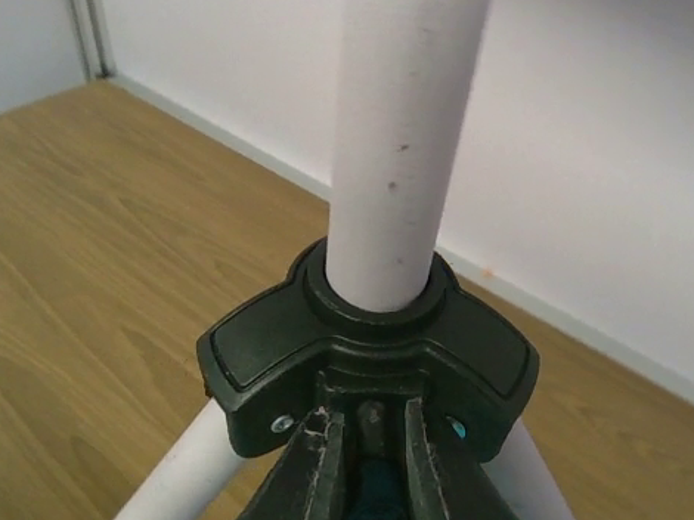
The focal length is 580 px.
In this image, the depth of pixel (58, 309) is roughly forty-three centimetres.
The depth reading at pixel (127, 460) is thirty-five centimetres.
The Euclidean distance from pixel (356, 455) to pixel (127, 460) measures thirty centimetres.
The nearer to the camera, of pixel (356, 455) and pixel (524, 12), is pixel (356, 455).
